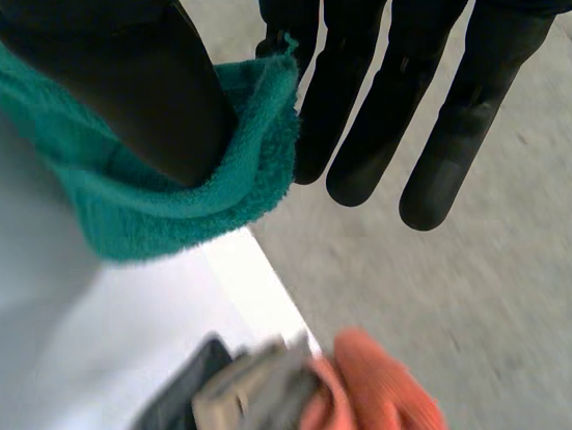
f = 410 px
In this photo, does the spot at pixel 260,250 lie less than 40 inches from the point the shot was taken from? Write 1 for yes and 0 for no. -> 1
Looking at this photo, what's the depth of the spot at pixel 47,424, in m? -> 0.280 meters
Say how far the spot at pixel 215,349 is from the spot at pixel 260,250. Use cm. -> 29.1 centimeters
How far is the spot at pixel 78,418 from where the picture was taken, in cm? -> 29.9 centimeters
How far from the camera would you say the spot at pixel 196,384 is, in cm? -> 38.6 centimeters
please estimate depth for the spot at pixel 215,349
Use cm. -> 44.2 centimeters
